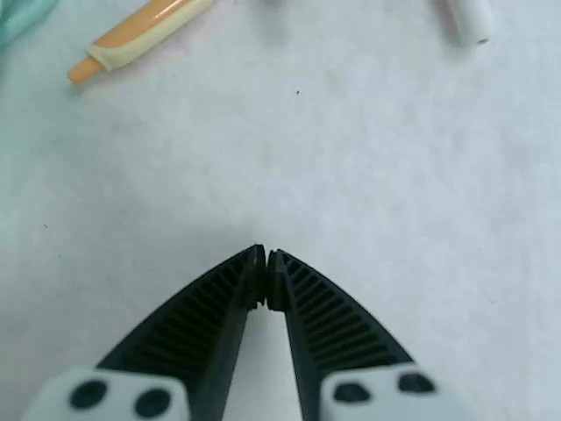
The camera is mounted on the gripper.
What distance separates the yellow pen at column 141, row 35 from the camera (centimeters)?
14.2 cm.
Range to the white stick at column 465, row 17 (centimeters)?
14.2 cm.
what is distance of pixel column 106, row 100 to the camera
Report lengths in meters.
0.152 m.
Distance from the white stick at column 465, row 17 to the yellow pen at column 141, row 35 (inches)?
4.5 in.
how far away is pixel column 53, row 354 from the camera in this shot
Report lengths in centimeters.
14.3 cm.
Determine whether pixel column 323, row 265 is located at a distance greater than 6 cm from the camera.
Yes.
